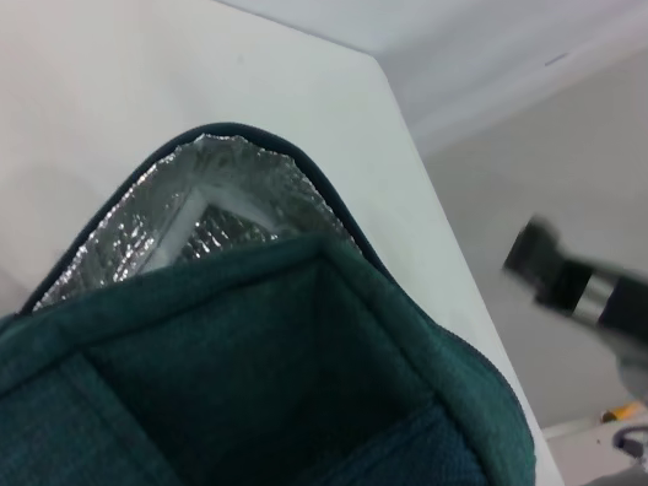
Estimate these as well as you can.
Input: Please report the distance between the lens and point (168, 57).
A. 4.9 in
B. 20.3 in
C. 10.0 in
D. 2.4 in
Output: B
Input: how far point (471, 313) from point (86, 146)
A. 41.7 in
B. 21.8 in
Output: B
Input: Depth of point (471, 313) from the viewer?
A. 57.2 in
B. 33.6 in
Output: B
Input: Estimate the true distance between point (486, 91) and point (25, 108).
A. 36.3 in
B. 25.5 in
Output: A
